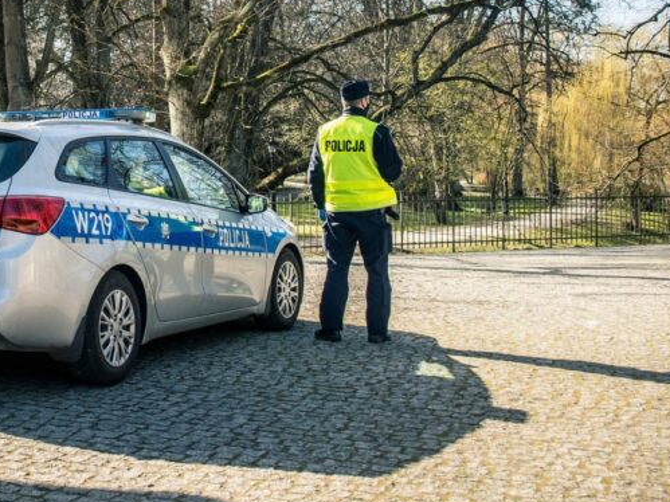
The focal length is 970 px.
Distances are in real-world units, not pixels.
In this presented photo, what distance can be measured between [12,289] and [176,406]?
3.74 feet

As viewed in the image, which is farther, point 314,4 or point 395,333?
point 314,4

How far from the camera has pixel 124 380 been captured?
6155 millimetres

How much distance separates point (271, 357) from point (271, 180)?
1451 cm

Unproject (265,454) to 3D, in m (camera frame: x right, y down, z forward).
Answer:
(-0.33, 0.97, 4.60)

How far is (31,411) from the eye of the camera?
5.29 m

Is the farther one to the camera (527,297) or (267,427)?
(527,297)

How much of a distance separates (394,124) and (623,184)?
9802mm

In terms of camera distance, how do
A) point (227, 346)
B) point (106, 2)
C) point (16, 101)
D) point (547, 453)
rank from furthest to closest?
point (106, 2) > point (16, 101) > point (227, 346) > point (547, 453)

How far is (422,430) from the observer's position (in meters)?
5.12

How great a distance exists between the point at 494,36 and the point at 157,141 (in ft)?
45.6

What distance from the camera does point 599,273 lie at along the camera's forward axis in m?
15.8

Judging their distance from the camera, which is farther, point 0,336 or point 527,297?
point 527,297

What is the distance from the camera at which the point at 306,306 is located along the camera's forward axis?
1052cm

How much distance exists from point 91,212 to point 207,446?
1.82 m

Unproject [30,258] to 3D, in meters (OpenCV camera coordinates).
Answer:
(-1.71, 0.04, 5.33)

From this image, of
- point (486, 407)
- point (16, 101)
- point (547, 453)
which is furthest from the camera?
point (16, 101)

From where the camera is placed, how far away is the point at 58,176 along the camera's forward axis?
5.66 m

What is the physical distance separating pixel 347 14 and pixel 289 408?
15.3 meters

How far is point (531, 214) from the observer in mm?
24176

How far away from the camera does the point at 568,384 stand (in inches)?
253

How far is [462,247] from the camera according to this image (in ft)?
75.5

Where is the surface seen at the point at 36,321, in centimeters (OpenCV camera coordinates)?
(-168, 40, 537)
